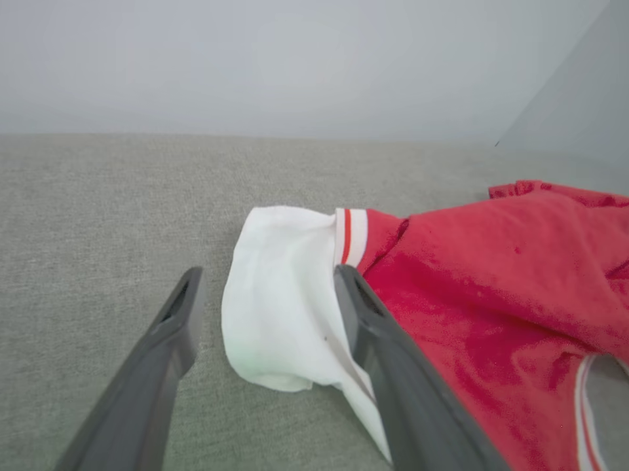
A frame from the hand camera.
Depth reading at point column 115, row 237? (Unit: centimetres) Roughly is fine. Return JSON.
=> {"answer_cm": 19}
I need to know which is nearer the camera, point column 417, row 316 or point column 289, row 118. Return JSON.
=> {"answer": "point column 417, row 316"}
What is the depth value of point column 340, row 87? (Unit: centimetres) Roughly is fine. Return JSON.
=> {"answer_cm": 48}
Judge whether point column 414, row 137 lies more than 100 cm away from the camera. Return JSON.
=> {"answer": false}
What is the depth value of point column 47, row 324? (Unit: centimetres) Roughly is fine. Return JSON.
=> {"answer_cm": 14}
I want to know how far point column 339, row 201 is from the camera. (Unit: centimetres) Roughly is fine. Return JSON.
=> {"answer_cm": 28}
